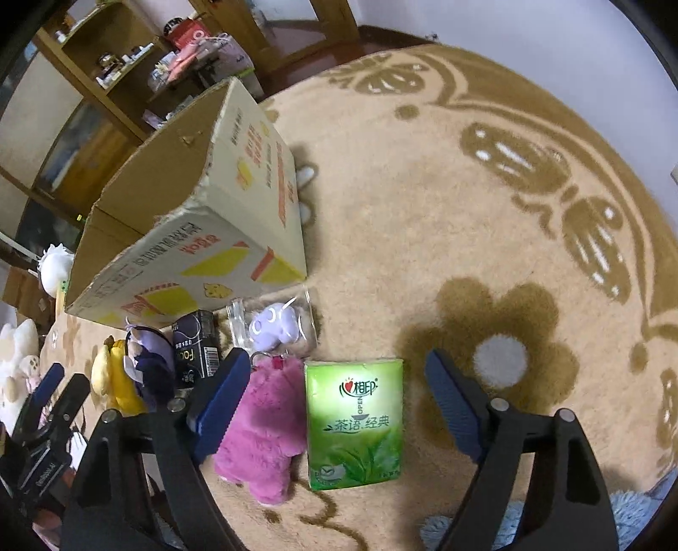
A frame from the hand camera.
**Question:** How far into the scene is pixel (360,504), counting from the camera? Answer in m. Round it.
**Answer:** 0.13 metres

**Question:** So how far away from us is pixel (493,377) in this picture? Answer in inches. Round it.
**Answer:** 5 inches

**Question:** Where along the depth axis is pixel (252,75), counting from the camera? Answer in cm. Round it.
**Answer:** 105 centimetres

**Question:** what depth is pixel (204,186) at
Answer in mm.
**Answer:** 99 millimetres

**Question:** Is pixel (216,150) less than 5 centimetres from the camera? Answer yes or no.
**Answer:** No

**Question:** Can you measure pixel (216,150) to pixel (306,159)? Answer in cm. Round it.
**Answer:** 14 centimetres

